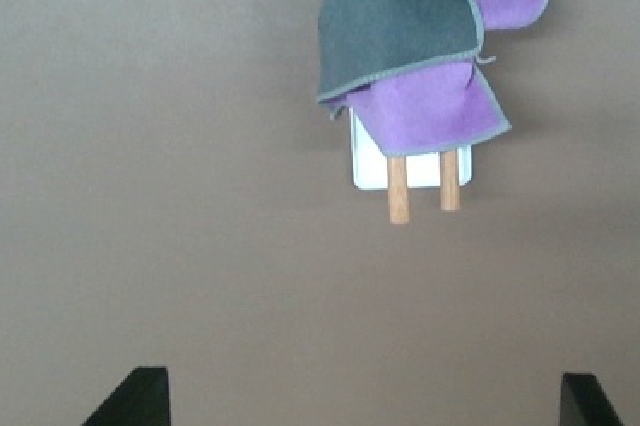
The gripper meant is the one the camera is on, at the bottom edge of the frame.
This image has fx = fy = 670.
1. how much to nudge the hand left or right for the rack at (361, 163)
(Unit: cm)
3.3 left
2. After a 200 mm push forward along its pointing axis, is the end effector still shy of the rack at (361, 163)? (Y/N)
Y
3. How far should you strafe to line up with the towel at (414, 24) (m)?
0.014 right
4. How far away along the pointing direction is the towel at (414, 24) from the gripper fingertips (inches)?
11.7
